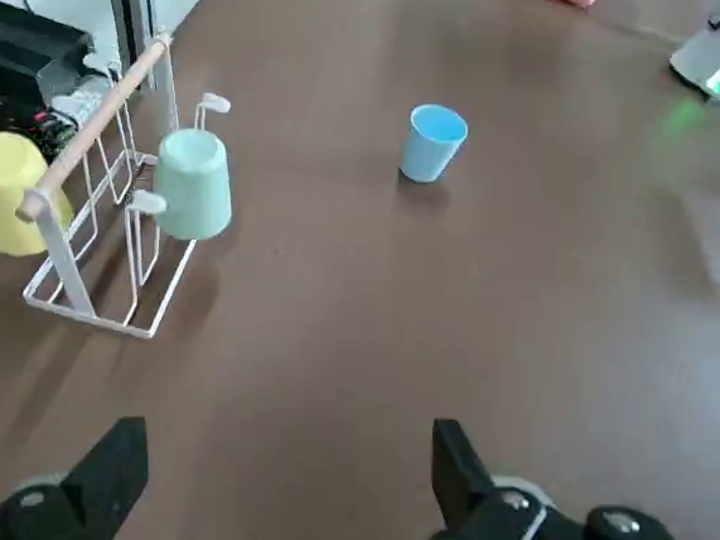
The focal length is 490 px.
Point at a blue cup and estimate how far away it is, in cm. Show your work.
Location: (438, 133)
Opposite edges: (425, 182), (443, 106)
Span in the image = √((443 − 425)² + (182 − 106)²) = 78 px
True span ≈ 10.4 cm
Distance = focal length × true span ÷ span in the image = 490 × 10.4 ÷ 78 = 65.3 cm
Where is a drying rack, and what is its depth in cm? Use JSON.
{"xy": [37, 208], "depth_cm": 33.7}
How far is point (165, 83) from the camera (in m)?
0.514
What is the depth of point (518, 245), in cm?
64.6
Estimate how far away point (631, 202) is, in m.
0.740
